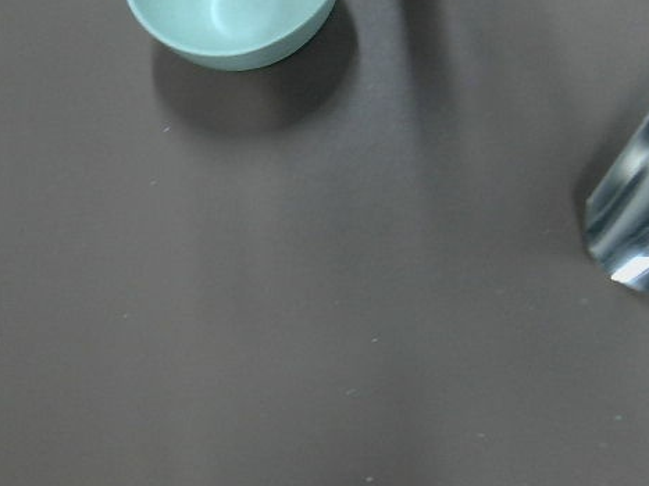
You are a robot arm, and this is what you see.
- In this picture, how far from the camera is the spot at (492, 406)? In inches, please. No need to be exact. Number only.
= 14
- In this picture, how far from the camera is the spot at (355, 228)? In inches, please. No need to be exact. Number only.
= 15
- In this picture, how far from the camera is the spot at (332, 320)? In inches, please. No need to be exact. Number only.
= 15
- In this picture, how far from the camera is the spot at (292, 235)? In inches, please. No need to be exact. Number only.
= 15
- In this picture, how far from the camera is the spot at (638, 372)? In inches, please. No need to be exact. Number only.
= 13
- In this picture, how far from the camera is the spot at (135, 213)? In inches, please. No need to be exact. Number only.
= 16
